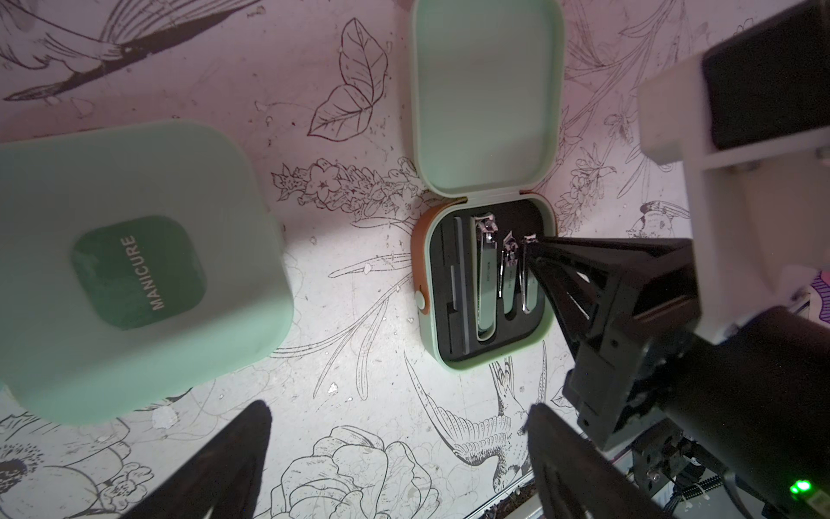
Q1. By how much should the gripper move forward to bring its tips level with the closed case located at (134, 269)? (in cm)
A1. 4.2

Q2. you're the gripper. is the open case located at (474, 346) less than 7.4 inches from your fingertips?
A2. Yes

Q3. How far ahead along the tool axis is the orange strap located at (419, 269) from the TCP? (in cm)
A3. 10.1

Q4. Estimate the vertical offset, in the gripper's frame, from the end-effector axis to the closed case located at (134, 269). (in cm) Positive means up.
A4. 2.9

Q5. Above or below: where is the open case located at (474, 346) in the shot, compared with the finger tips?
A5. Above

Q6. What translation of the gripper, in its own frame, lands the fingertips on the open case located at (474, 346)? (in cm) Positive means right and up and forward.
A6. [5.2, -6.0, 9.6]

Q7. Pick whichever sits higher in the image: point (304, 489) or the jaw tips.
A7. The jaw tips

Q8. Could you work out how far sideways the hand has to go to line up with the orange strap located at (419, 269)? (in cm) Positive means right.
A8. 1.2

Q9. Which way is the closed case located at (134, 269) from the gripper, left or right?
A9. left

